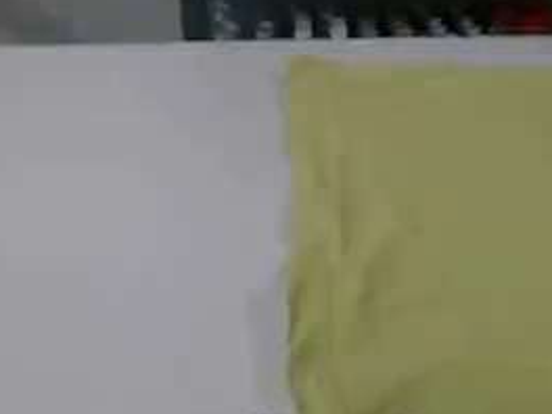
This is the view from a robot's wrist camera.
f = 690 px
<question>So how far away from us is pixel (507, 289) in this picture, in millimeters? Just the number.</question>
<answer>297</answer>
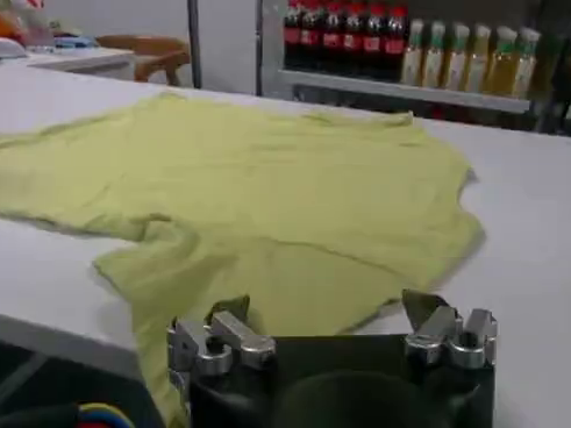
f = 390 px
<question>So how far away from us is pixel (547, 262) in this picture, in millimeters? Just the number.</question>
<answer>287</answer>
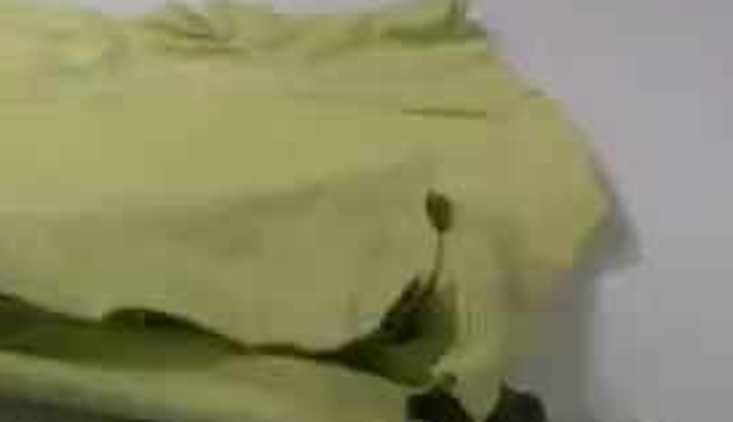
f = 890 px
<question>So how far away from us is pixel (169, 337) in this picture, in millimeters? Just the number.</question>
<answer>274</answer>
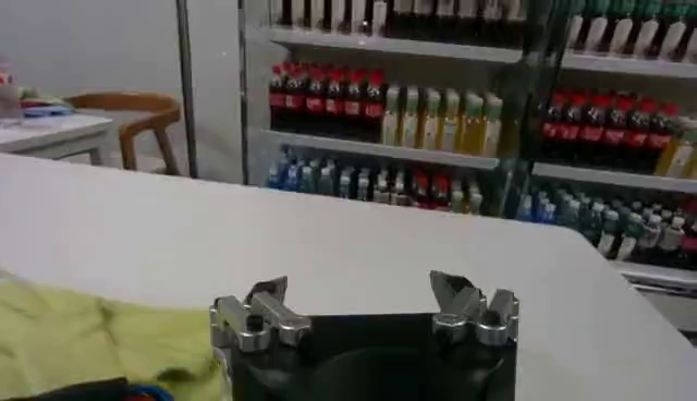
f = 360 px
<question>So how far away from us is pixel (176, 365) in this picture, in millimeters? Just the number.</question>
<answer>279</answer>
